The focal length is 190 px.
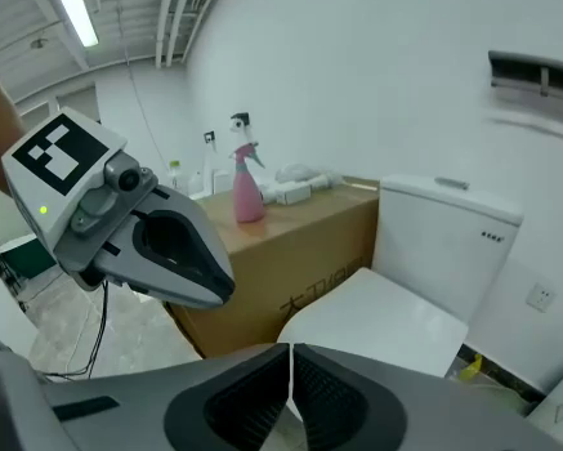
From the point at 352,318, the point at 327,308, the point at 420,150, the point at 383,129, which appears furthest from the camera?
the point at 383,129

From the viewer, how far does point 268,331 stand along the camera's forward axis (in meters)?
0.497

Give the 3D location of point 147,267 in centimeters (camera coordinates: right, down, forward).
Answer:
(-10.0, 2.9, 12.8)

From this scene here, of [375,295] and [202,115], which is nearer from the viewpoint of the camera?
[375,295]

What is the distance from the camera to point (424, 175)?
23.76 inches

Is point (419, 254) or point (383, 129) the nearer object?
point (419, 254)

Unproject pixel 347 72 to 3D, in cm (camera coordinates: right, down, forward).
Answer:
(27.4, -67.7, 72.2)

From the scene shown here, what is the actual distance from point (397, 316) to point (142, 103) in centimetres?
441.5

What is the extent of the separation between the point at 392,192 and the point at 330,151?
1.839 ft

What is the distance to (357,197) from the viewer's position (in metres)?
0.634

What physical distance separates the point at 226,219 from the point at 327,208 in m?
0.310

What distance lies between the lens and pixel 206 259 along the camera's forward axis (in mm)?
159

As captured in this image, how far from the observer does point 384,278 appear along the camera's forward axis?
536 millimetres

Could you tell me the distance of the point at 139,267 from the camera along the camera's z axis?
0.411 ft

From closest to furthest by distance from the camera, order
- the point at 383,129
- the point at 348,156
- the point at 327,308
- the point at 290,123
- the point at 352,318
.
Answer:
the point at 352,318 → the point at 327,308 → the point at 383,129 → the point at 348,156 → the point at 290,123

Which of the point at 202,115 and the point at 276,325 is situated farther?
the point at 202,115

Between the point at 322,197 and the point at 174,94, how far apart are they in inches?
154.99

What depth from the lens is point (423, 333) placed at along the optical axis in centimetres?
35.2

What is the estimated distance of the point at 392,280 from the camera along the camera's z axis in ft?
1.821

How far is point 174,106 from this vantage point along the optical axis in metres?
3.119

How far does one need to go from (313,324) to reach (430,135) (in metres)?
0.718

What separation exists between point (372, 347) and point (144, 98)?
4438 millimetres

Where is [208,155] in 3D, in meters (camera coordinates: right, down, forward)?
(-1.236, -1.196, 3.152)
